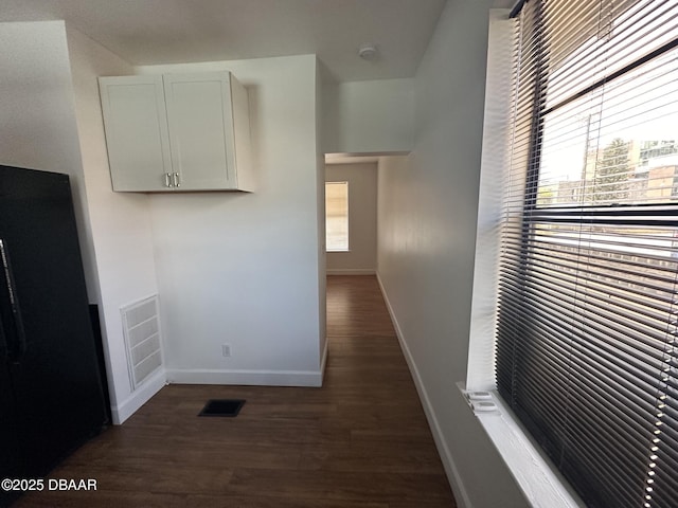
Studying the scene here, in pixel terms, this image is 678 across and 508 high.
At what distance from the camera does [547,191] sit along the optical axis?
99 cm

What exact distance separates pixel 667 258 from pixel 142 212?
3.00m

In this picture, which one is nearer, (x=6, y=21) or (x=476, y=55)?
(x=476, y=55)

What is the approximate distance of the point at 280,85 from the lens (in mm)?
2244

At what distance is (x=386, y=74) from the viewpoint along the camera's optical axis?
2547 mm

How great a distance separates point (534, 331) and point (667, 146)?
68 cm

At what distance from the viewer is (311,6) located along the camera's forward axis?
1650 millimetres

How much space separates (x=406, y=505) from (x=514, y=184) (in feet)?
5.71

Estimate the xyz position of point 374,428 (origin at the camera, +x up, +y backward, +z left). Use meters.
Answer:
(-1.29, -2.04, -0.26)

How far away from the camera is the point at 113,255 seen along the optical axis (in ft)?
6.82

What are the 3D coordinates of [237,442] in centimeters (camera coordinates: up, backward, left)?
(-132, -193, 71)

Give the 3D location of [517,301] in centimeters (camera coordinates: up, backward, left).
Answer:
(-20, -114, -74)

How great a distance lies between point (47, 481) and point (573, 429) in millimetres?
2738

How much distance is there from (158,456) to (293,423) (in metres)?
0.90

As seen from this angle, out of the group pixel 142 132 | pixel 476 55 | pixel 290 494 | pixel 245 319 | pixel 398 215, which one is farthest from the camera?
pixel 398 215

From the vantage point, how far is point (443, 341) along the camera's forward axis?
174 cm

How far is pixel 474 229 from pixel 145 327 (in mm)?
2661

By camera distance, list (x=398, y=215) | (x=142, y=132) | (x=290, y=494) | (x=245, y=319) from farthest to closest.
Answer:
1. (x=398, y=215)
2. (x=245, y=319)
3. (x=142, y=132)
4. (x=290, y=494)

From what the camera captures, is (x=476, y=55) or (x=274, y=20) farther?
(x=274, y=20)

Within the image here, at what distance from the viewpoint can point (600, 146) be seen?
2.54ft

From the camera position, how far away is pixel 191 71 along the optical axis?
2.29 meters

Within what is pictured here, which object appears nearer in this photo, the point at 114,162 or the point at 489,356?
the point at 489,356

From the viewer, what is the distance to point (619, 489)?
0.71 m
